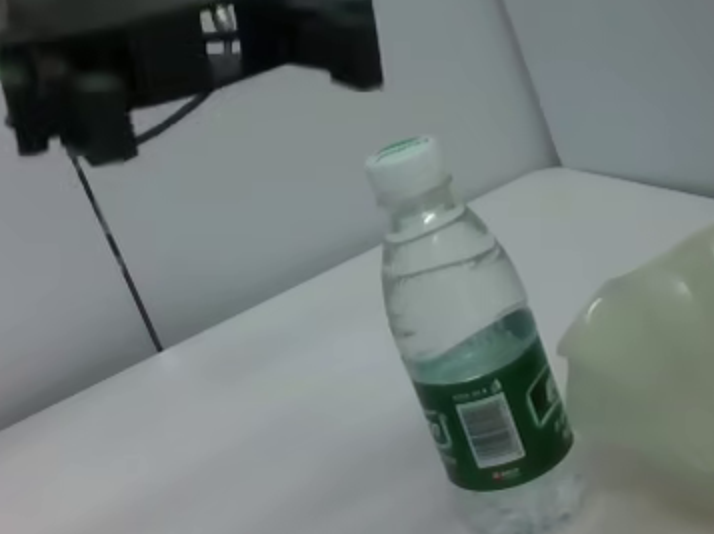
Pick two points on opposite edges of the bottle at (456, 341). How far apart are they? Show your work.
Physical size: about 5.7 cm
Edge pixels: (405, 359), (532, 316)
Size in the image = sqrt((532 - 405)^2 + (359 - 316)^2) = 134 px
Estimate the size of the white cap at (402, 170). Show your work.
Physical size: about 3.1 cm
Edge pixels: (371, 181), (443, 157)
Size in the image = sqrt((443 - 371)^2 + (181 - 157)^2) = 76 px
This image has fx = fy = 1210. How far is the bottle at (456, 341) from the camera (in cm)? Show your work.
Depth = focal length * physical size / size in the image = 1210 * 5.7 / 134 = 51.5 cm
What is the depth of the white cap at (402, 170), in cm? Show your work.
Depth = focal length * physical size / size in the image = 1210 * 3.1 / 76 = 49.4 cm
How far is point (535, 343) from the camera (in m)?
0.52
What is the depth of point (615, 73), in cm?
87.7
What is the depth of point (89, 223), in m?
0.90
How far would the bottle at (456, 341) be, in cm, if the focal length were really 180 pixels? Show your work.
Depth = focal length * physical size / size in the image = 180 * 5.7 / 134 = 7.7 cm
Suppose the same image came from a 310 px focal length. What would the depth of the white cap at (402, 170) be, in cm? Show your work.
Depth = focal length * physical size / size in the image = 310 * 3.1 / 76 = 12.6 cm
